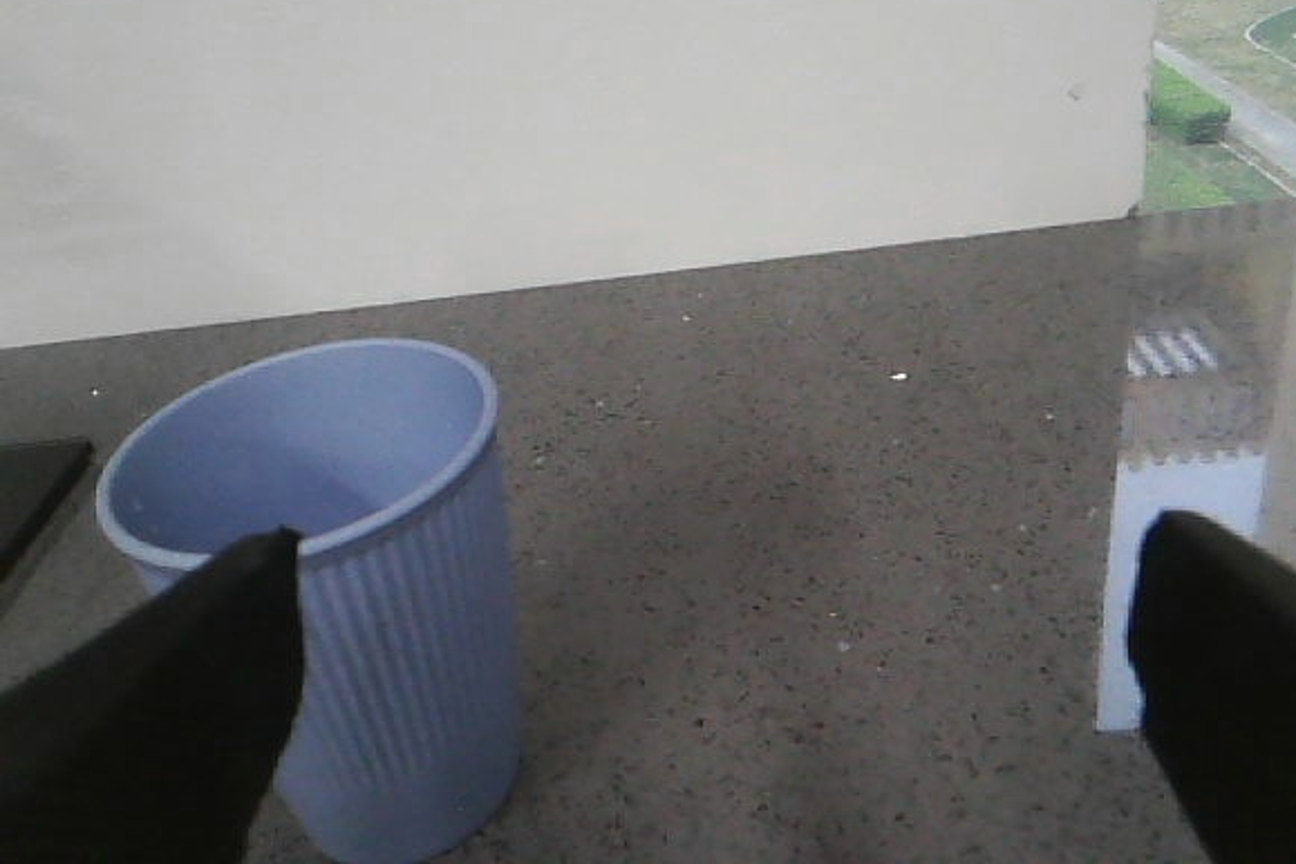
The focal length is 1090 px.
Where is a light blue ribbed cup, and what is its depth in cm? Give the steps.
Position in the image: (354, 444)
Edge pixels: (240, 370), (514, 774)
Size in pixels = sqrt((514 - 240)**2 + (774 - 370)**2) = 488 px
Physical size ~ 12.0 cm
Depth = focal length * physical size / size in pixels = 1090 * 12.0 / 488 = 26.8 cm
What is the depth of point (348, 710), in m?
0.228
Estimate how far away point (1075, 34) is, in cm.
50.4
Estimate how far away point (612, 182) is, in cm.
52.1
